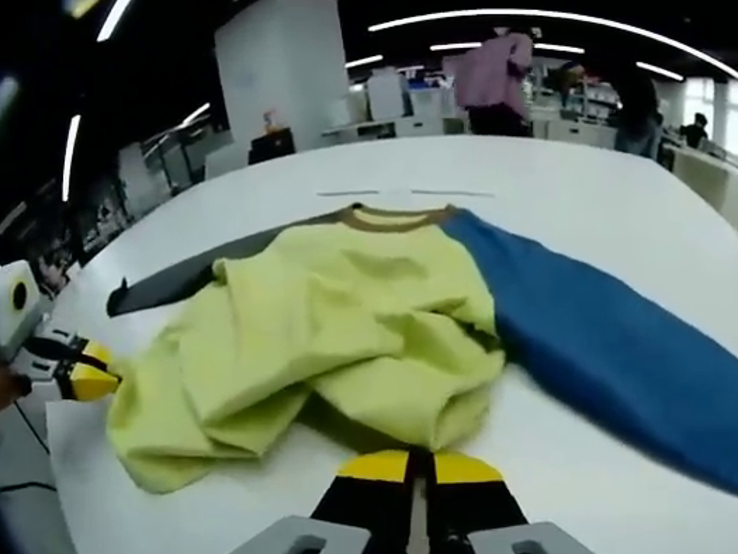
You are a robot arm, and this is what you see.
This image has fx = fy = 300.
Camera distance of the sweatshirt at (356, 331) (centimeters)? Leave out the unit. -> 13.9
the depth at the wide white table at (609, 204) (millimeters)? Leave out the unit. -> 290
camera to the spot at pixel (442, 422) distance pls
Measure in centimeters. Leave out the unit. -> 10.4
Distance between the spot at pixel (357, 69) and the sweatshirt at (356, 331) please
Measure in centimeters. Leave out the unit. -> 606.6
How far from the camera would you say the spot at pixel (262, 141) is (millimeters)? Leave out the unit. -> 2467
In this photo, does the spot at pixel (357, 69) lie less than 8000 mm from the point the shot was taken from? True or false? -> True
